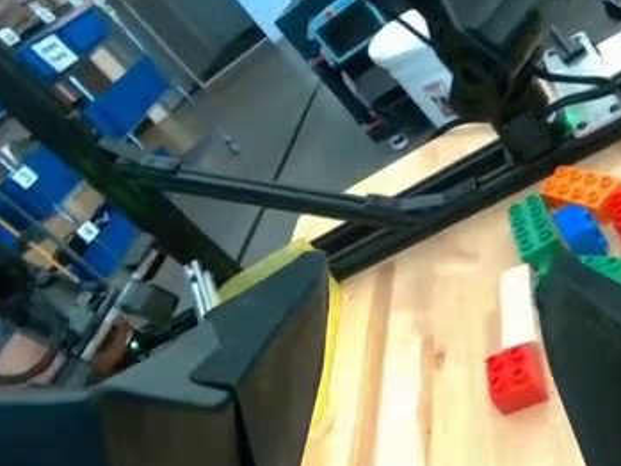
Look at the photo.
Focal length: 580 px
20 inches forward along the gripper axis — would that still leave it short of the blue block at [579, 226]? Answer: no
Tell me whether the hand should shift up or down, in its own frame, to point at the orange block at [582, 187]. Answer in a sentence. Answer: To aim directly at the orange block at [582, 187], the end effector must shift, in its own frame, down.
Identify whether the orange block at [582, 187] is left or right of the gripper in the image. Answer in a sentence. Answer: Pretty sure it's right.
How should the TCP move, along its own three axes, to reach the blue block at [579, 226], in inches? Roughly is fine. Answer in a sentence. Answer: In the gripper frame, the offset from the fingertips to the blue block at [579, 226] is 5 inches to the right, 5 inches down and 11 inches forward.
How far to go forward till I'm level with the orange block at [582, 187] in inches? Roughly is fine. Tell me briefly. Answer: 13 inches or so.
